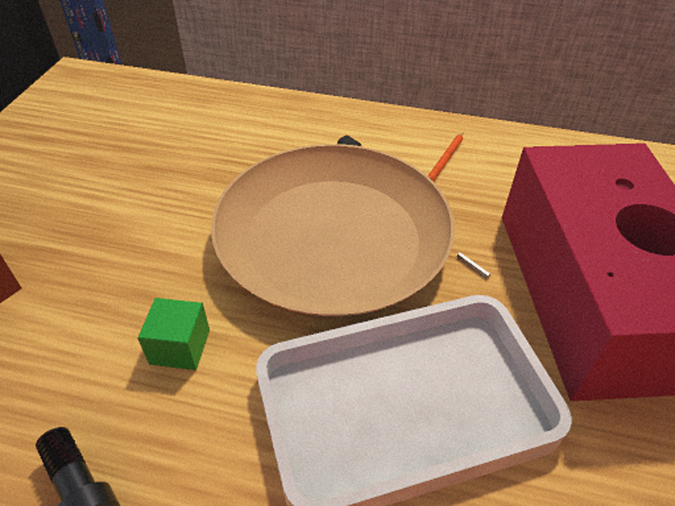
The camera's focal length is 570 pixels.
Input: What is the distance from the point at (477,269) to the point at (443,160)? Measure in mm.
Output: 134mm.
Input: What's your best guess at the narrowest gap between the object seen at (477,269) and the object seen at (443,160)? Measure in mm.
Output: 81mm.
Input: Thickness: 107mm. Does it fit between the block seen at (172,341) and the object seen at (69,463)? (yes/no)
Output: No.
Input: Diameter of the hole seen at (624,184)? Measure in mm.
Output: 13mm.
